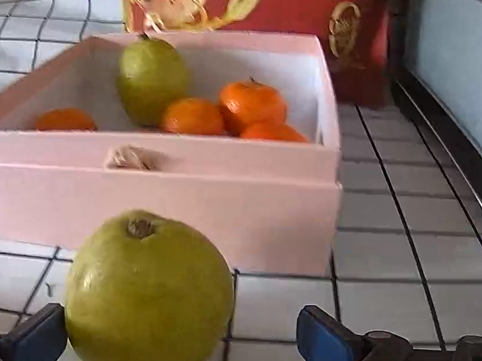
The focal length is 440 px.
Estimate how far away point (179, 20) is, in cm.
35.0
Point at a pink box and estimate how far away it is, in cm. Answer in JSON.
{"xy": [268, 201], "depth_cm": 17.9}
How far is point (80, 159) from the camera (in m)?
0.191
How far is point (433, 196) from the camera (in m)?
0.246
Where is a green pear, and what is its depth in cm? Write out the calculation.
Location: (154, 77)
Opposite edges: (123, 105), (176, 50)
Size in pixels = sqrt((176 - 123)**2 + (105 - 50)**2) = 76 px
Physical size ~ 5.8 cm
Depth = focal length * physical size / size in pixels = 440 * 5.8 / 76 = 33.6 cm
